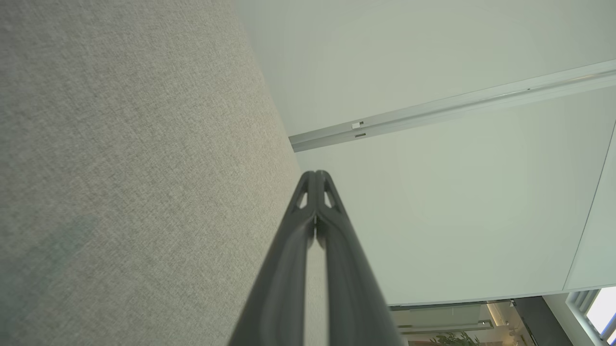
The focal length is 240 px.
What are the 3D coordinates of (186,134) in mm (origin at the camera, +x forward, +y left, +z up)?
(187, 97, 25)

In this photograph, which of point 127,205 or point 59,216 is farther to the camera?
point 127,205

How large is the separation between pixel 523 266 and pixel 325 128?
36.48 inches

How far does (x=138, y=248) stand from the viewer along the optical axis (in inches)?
5.30

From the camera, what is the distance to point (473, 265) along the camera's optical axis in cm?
89.6

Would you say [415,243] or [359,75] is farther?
[415,243]

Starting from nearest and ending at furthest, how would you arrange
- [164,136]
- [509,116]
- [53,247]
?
1. [53,247]
2. [164,136]
3. [509,116]

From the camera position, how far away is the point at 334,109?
69.1 cm

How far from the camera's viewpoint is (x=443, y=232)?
2.773ft

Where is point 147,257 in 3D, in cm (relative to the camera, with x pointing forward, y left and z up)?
(13.9, 9.7, -5.6)

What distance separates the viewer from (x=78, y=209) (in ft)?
0.361

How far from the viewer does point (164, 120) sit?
16.8 cm

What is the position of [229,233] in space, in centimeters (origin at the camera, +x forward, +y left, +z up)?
(21.4, 7.2, -6.1)

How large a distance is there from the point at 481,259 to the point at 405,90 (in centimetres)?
73.3

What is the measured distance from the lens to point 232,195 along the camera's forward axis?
0.229 meters

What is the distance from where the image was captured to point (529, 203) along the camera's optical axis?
0.731 metres

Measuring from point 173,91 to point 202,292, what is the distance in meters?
0.156

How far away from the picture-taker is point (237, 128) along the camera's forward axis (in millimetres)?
263

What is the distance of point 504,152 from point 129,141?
0.857 meters

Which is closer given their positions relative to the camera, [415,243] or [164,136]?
[164,136]

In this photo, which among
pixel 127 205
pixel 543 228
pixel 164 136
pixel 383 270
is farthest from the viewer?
pixel 383 270

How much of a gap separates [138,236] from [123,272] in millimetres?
20

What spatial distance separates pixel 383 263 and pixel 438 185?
1.380 ft
